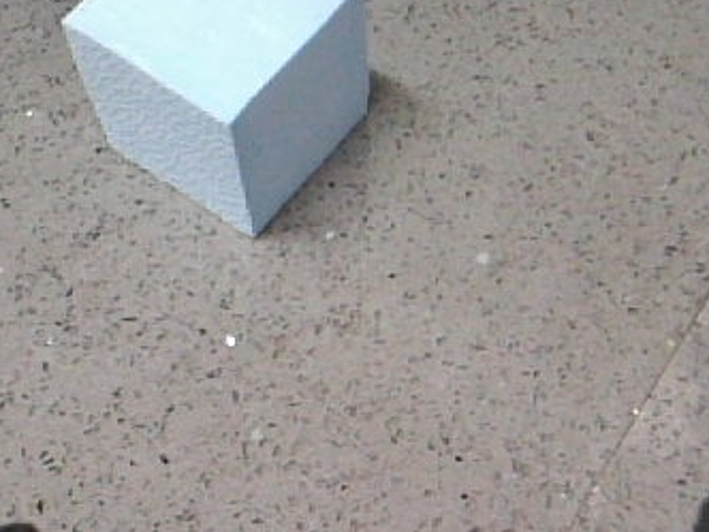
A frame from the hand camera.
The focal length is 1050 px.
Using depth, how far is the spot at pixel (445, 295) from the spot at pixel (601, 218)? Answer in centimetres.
5.5 centimetres
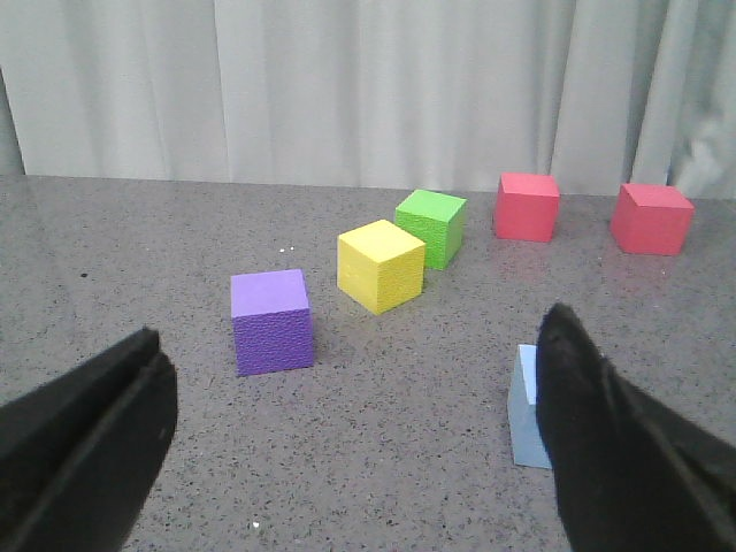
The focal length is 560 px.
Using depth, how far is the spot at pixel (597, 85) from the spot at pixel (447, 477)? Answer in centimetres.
52.5 centimetres
